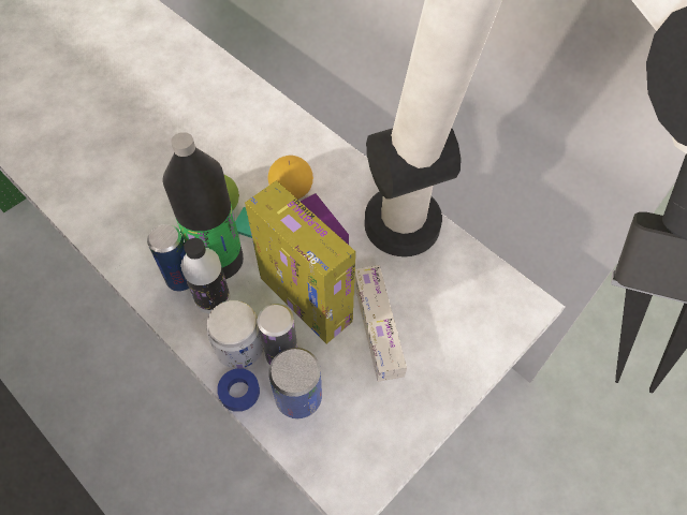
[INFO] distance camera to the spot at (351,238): 46 inches
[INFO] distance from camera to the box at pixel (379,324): 41 inches
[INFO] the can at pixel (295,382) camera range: 36 inches
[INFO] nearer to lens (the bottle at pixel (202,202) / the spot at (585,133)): The bottle at pixel (202,202)
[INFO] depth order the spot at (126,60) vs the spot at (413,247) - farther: The spot at (126,60)
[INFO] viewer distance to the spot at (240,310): 39 inches
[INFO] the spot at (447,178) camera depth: 40 inches
